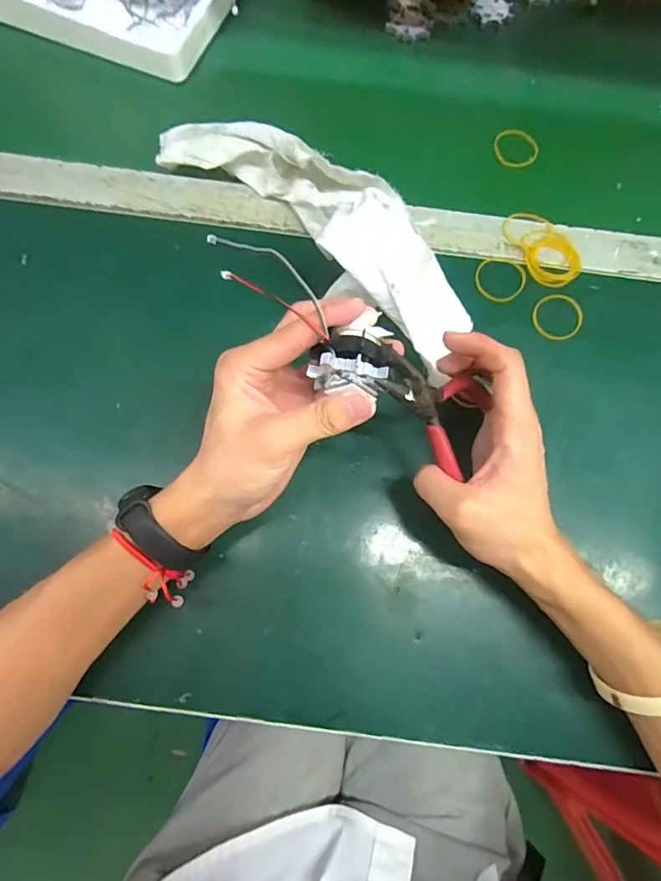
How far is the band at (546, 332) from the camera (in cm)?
37.6
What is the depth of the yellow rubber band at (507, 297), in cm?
38.3
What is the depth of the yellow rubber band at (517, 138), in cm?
42.9
